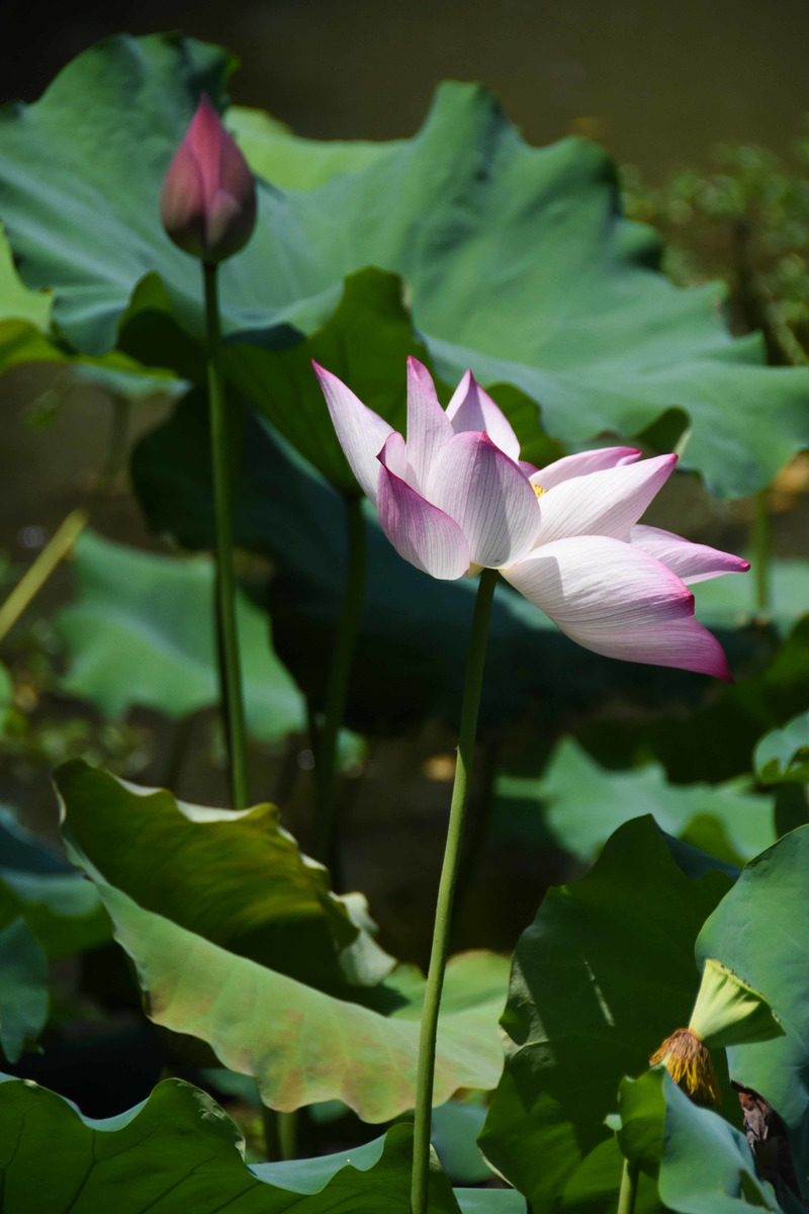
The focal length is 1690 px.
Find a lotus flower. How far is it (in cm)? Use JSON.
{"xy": [533, 522], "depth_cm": 74.3}
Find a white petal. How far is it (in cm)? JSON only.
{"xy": [619, 603], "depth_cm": 72.6}
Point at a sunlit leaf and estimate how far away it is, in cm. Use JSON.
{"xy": [262, 994], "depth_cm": 97.6}
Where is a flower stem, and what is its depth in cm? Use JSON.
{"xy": [222, 545], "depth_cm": 109.5}
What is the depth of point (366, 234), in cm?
143.6
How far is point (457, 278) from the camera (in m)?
1.419
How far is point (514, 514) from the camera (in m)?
0.737
